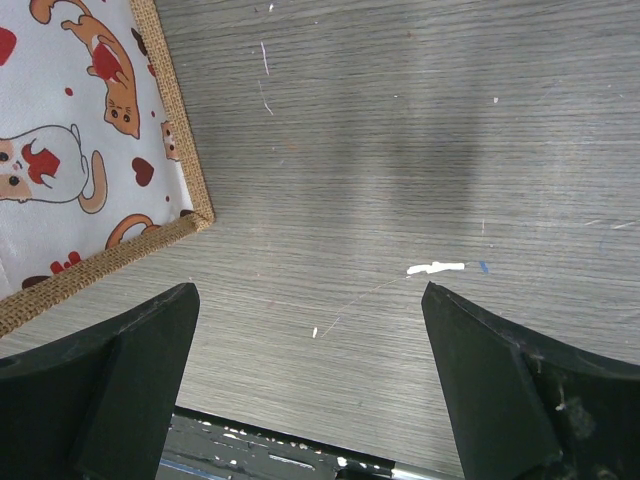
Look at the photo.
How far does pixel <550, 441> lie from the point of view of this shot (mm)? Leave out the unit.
70
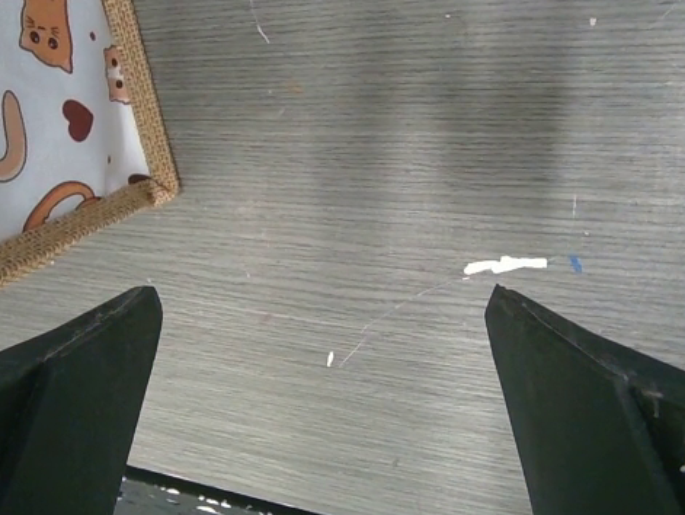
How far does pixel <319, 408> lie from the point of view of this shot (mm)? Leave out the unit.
279
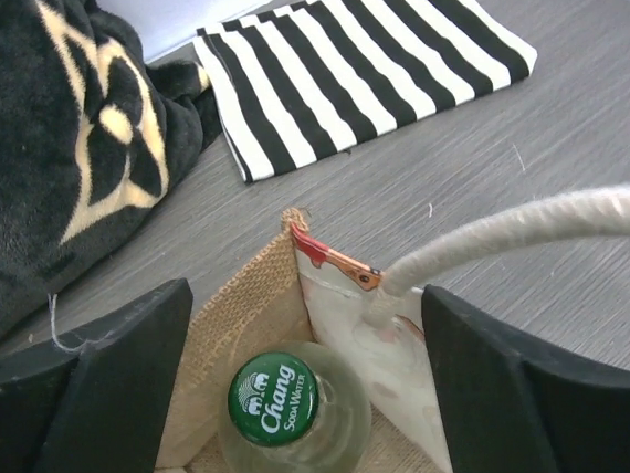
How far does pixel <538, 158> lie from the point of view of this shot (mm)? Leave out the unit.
357
